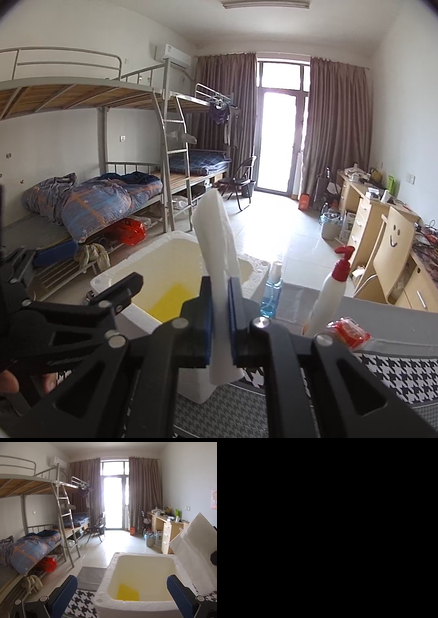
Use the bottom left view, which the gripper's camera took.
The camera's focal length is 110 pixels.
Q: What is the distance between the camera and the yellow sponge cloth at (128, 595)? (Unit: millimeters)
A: 265 mm or so.
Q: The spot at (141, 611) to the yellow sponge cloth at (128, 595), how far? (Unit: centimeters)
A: Estimated: 17.4 cm.
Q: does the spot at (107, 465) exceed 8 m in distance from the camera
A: no
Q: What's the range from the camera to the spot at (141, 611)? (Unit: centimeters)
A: I'd say 10.9 cm.
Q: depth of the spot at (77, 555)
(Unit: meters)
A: 2.227 m or so.
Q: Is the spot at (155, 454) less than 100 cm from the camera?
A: no
